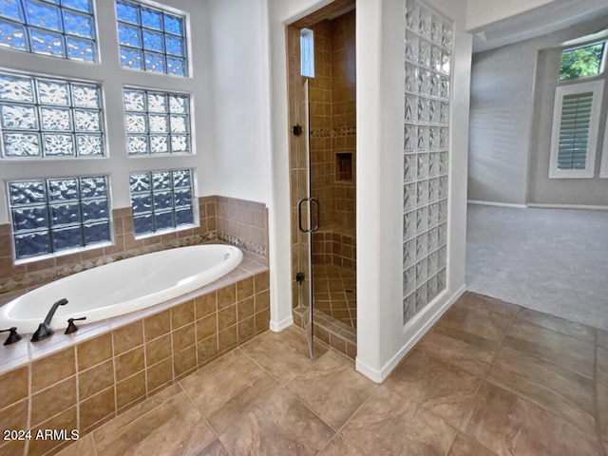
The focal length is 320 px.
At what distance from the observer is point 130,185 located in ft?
9.16

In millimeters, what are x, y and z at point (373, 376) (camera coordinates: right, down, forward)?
(427, 908, 1976)

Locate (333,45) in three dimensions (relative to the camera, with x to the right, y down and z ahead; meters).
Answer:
(0.35, -2.13, 3.77)

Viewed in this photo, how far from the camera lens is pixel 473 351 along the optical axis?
221 cm

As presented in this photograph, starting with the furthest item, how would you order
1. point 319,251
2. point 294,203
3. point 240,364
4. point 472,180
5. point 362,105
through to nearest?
point 472,180 → point 319,251 → point 294,203 → point 240,364 → point 362,105

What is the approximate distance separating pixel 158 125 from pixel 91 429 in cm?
233

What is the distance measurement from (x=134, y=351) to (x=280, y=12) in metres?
2.39

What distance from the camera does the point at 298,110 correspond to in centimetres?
241

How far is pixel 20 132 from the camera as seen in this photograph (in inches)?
88.9

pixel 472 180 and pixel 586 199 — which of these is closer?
pixel 586 199

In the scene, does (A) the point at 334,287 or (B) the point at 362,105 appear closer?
(B) the point at 362,105

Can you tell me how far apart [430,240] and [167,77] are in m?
2.63

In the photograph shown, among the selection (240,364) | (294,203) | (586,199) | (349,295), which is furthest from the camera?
(586,199)

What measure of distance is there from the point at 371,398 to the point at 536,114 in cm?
729

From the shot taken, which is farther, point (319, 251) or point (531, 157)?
point (531, 157)

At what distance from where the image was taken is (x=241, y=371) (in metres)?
2.09

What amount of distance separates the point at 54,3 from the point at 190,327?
8.16 ft

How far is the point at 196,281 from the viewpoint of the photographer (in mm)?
2193

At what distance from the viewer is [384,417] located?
5.57 ft

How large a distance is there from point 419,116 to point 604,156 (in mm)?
6256

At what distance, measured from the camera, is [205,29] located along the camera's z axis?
9.87 feet

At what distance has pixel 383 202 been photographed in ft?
6.10

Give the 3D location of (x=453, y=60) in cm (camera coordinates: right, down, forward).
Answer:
(114, -127, 246)
